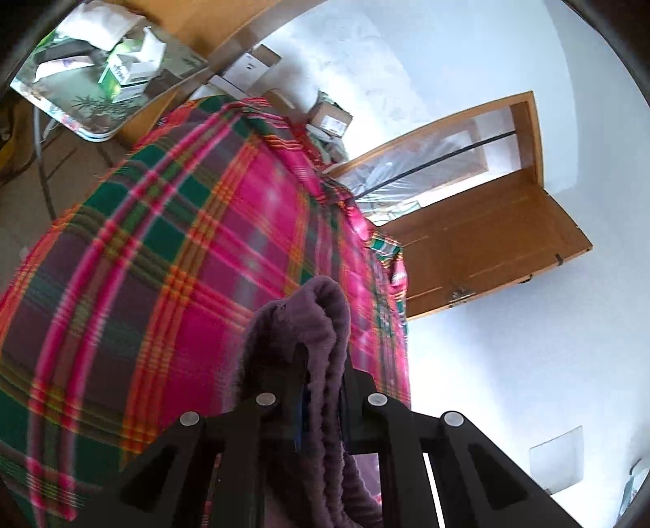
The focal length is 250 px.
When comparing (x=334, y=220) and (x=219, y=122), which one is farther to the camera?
(x=334, y=220)

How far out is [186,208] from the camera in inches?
8.76

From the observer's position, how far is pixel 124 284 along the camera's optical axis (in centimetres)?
14.9

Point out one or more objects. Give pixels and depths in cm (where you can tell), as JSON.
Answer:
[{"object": "open wooden door", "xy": [487, 243], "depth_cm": 139.6}, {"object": "cluttered glass table", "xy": [94, 81]}, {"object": "purple garment", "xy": [313, 317], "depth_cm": 10.3}]

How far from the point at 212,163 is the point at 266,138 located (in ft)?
0.555

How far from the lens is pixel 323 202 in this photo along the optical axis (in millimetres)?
515

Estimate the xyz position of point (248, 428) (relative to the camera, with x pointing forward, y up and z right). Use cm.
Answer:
(6.3, -4.2, -2.2)

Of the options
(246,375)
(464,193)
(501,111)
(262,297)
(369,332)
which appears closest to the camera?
(246,375)

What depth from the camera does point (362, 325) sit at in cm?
48.6

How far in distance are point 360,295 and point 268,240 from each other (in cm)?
26.8

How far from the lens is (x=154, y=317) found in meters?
0.166

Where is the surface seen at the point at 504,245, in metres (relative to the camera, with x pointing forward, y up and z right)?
(1.303, 0.263, 1.202)

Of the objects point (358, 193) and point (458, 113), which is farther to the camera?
point (358, 193)

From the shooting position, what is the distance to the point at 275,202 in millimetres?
364

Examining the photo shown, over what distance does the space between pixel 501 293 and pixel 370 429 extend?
5.871 feet

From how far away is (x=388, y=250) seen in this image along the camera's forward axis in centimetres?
69.9

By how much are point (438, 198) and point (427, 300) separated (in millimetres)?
1064

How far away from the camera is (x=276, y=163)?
0.408 m
